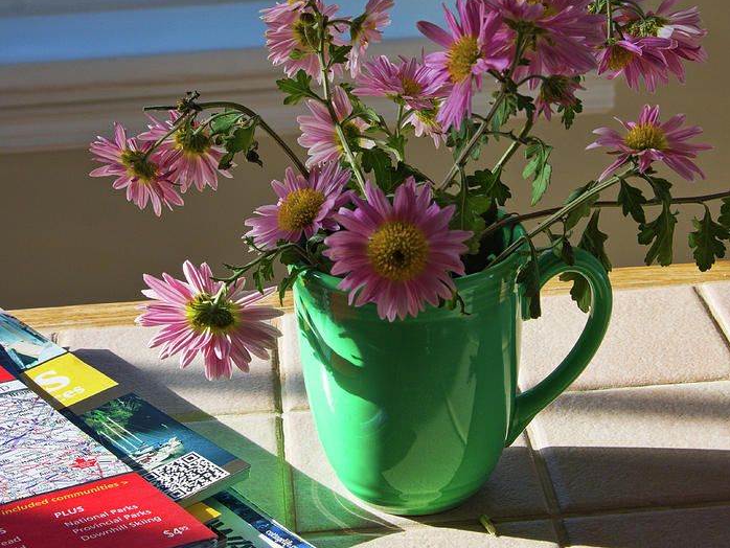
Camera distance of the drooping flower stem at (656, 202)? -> 604 mm
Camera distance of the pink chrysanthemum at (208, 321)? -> 614 mm
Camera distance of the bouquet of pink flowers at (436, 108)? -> 637 mm
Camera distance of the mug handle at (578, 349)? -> 660 mm
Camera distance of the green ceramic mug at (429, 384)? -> 620 mm
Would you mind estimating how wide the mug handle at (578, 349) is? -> 36 mm
